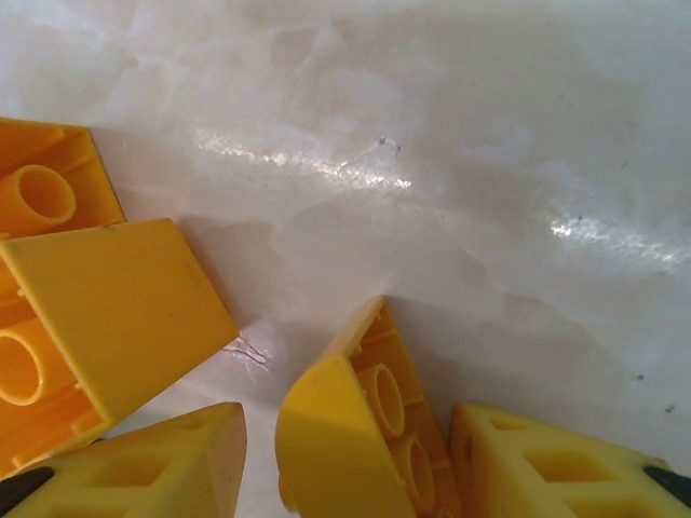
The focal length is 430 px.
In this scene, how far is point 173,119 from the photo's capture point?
9.7cm

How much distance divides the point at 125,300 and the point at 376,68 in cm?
6.4

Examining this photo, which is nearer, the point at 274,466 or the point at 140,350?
the point at 140,350

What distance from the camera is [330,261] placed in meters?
0.09

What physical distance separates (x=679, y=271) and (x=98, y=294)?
10.2 cm

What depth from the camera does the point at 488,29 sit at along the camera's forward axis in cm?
7.6

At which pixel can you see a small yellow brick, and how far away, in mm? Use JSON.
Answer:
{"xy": [346, 454], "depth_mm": 65}

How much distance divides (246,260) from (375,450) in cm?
5.3

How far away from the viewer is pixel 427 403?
87 mm

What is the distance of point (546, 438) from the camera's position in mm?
72

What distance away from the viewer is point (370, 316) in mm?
80

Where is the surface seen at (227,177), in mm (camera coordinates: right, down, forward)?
(-27, -19, 96)

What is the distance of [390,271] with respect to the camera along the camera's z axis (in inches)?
3.55

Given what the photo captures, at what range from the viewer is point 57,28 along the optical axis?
100 mm

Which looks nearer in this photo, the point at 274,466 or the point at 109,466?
the point at 109,466

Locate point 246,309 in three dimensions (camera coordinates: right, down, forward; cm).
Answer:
(-2.4, 1.1, 10.1)

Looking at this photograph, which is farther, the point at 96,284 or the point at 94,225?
the point at 94,225

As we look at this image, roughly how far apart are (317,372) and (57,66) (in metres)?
0.10
